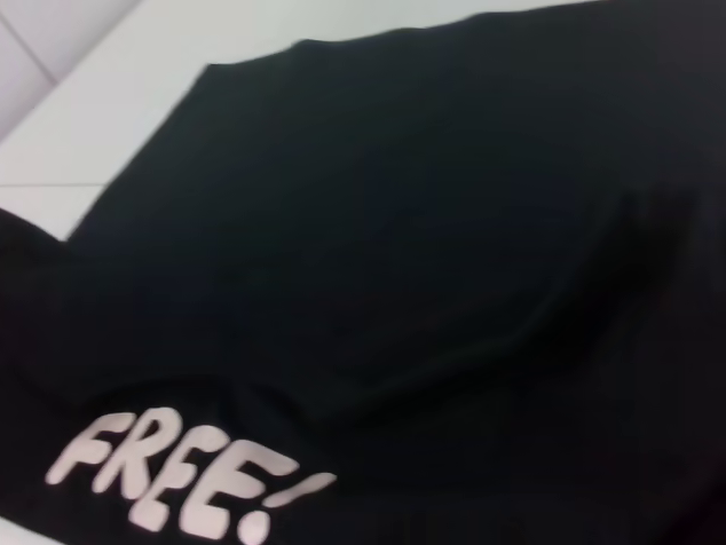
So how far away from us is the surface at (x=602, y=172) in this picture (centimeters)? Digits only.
36.5
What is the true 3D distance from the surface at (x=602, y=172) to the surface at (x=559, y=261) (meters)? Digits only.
0.064
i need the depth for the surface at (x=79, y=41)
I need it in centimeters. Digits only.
88.2
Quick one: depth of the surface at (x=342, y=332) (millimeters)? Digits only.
365
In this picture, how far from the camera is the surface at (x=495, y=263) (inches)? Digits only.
14.0
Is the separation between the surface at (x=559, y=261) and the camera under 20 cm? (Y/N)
N.
